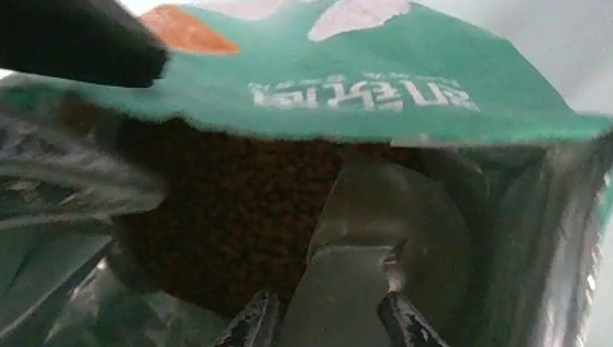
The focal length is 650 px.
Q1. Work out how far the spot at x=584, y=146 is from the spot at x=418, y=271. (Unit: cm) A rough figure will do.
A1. Around 6 centimetres.

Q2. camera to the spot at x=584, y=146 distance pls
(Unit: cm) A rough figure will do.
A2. Its depth is about 12 centimetres.

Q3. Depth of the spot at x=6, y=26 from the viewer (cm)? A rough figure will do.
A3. Close to 12 centimetres.

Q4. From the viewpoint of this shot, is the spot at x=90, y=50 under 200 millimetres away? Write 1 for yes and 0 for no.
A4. 1

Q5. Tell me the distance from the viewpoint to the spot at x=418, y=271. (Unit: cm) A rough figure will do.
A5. 16 centimetres or so.

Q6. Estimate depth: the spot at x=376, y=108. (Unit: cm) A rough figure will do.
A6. Depth: 15 centimetres.

